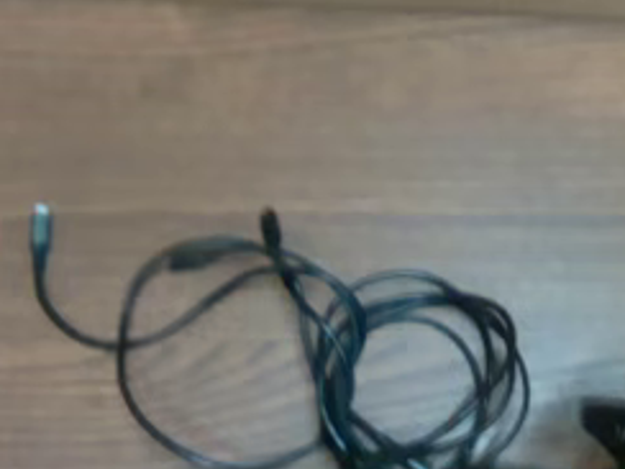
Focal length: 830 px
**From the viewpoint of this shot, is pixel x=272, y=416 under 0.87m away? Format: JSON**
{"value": true}

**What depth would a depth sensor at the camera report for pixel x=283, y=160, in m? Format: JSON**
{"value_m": 0.595}

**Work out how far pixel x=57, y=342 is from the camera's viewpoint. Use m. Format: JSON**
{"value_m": 0.561}

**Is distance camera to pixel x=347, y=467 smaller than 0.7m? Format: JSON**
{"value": true}

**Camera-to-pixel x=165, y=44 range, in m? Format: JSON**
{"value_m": 0.638}

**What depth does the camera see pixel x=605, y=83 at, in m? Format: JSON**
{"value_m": 0.596}

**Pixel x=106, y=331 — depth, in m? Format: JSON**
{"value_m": 0.561}

